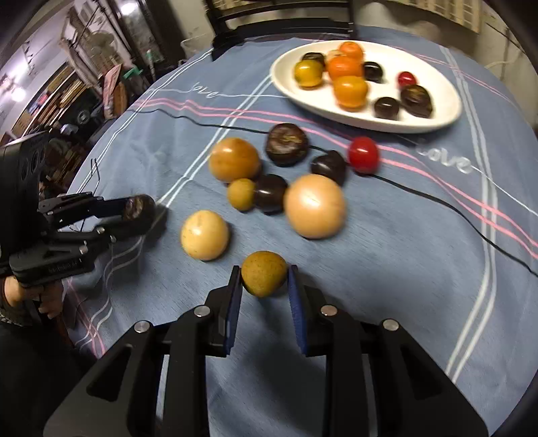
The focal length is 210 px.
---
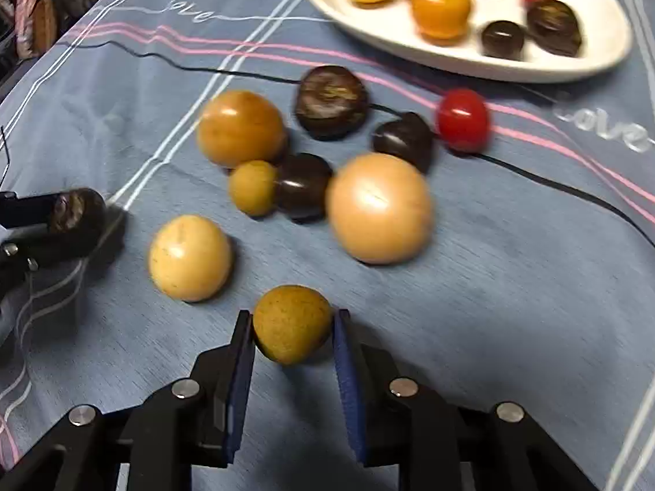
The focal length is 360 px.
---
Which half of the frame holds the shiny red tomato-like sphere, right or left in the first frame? Right.
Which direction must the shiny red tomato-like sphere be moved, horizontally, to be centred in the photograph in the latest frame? Left.
